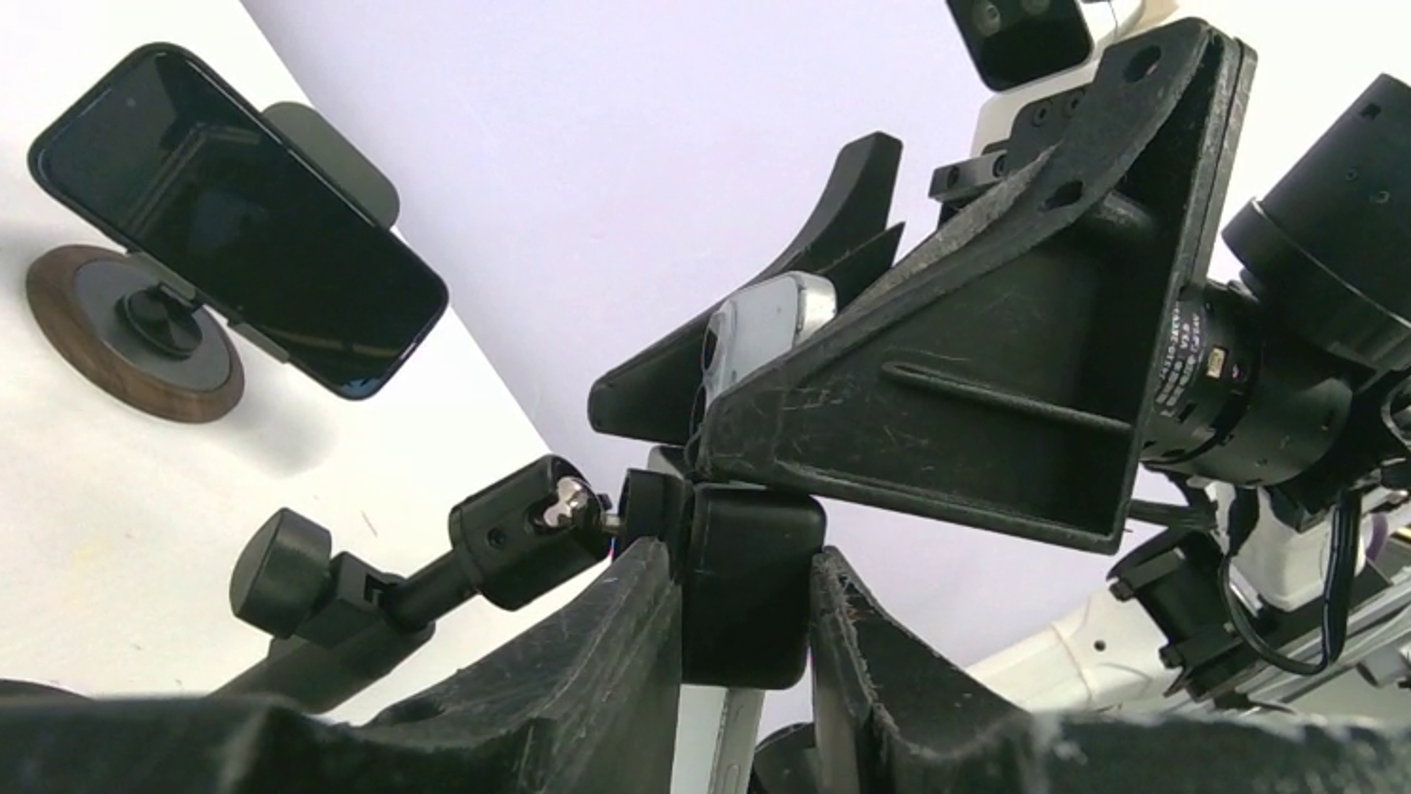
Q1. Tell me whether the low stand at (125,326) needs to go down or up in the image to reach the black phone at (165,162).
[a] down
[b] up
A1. b

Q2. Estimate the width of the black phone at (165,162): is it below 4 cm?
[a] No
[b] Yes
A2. a

